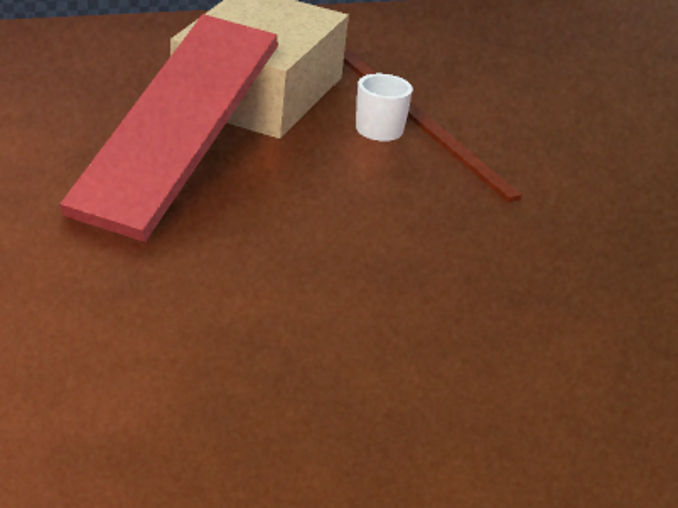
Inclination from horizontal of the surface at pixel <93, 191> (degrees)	18°
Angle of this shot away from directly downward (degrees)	57°
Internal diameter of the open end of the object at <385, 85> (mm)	30 mm
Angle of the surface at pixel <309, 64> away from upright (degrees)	1°
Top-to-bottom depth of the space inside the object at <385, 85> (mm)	27 mm
